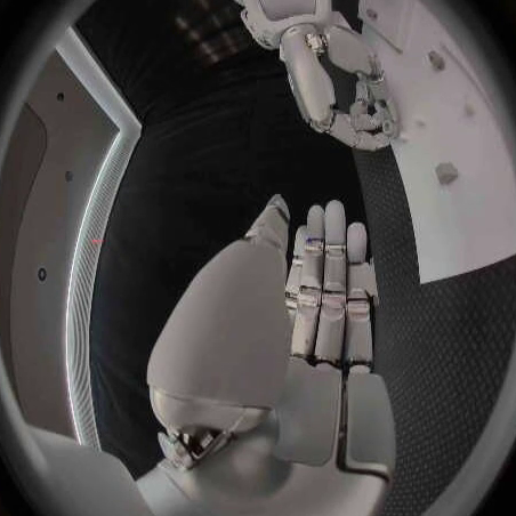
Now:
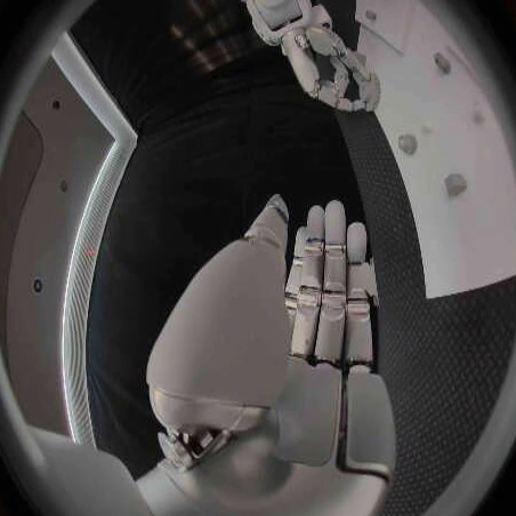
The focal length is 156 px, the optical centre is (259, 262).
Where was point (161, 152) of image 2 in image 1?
[165, 143]
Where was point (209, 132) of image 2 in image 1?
[213, 124]
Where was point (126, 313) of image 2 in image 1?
[130, 301]
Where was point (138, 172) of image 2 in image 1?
[142, 163]
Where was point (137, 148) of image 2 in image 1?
[141, 139]
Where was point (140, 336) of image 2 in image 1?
[144, 323]
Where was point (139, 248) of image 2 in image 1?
[144, 237]
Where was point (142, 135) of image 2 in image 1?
[146, 125]
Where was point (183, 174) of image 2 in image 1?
[187, 164]
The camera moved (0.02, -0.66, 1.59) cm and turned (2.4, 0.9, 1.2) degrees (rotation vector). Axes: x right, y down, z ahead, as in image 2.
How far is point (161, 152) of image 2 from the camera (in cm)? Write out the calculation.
Same point in image 1: (165, 143)
Lens distortion: too large to triangulate
Depth ≈ 99.6 cm
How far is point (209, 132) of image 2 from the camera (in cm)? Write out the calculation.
Same point in image 1: (213, 124)
Lens distortion: too large to triangulate
Depth ≈ 90.9 cm
